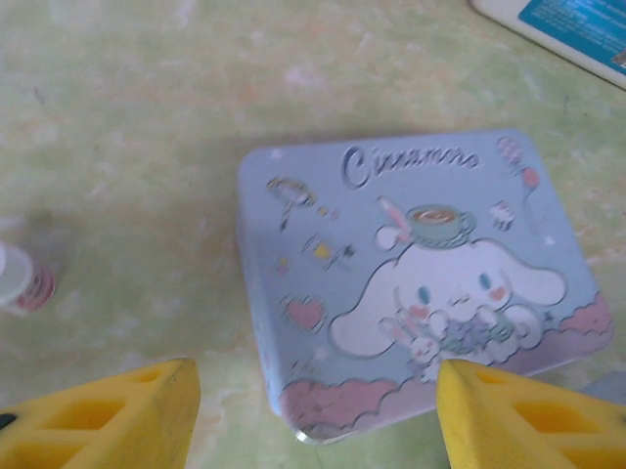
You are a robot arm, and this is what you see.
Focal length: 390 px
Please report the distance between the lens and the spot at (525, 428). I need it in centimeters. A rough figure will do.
6 centimeters
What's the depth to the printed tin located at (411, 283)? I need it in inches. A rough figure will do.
7 inches
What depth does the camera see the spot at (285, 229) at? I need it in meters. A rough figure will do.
0.17 meters
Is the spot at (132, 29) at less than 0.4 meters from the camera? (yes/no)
yes
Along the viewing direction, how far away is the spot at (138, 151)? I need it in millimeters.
245 millimeters
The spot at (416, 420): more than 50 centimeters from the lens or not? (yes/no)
no
